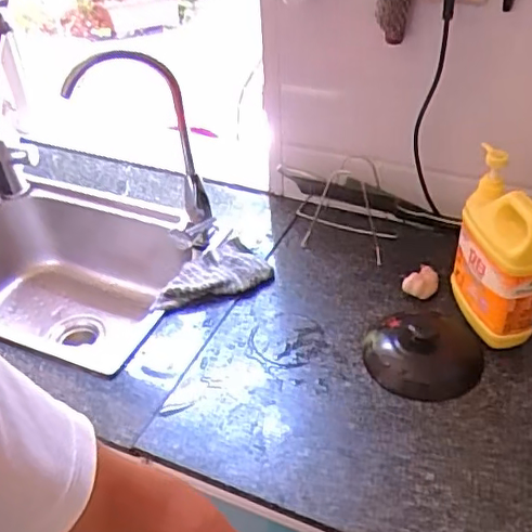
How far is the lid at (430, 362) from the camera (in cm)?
88.2
